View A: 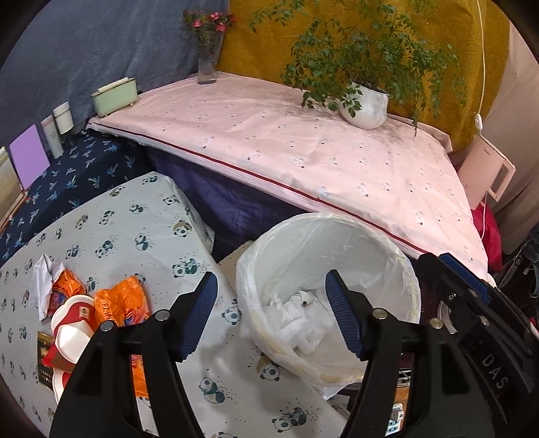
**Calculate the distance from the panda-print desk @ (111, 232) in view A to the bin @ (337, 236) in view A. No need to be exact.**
39 cm

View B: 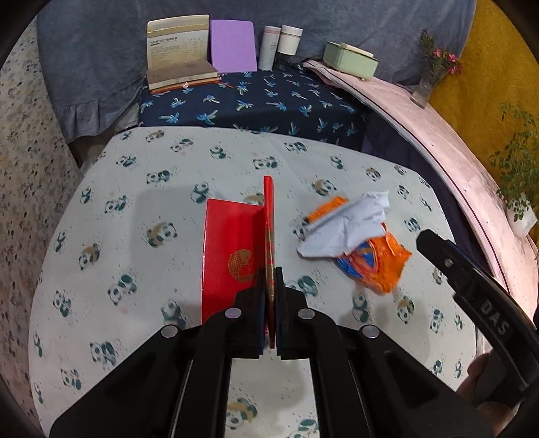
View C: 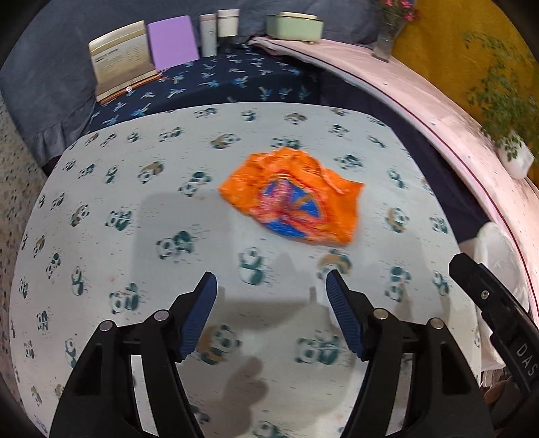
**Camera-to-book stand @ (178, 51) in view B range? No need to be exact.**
46 cm

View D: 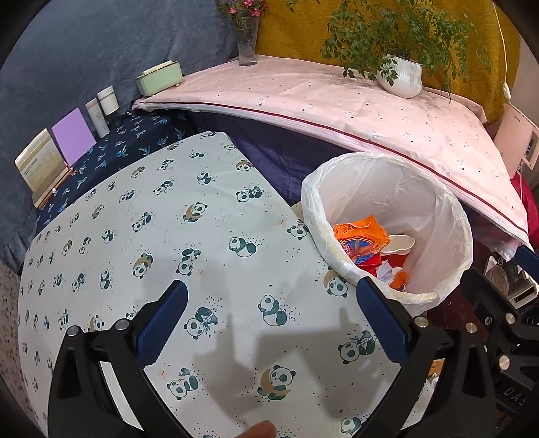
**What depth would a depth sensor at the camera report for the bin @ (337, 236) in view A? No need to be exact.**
35 cm

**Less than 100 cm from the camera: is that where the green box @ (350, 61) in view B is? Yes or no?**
yes

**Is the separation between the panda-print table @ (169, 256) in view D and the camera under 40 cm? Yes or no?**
yes

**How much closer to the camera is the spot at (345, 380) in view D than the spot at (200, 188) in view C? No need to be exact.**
8 cm

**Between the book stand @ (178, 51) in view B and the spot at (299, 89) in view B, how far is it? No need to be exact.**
43 cm

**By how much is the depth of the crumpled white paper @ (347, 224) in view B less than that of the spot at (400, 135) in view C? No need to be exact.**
27 cm

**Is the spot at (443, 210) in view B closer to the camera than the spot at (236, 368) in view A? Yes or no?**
no

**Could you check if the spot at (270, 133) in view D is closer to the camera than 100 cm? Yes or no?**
yes

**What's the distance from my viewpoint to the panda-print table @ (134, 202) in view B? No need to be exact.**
22 cm

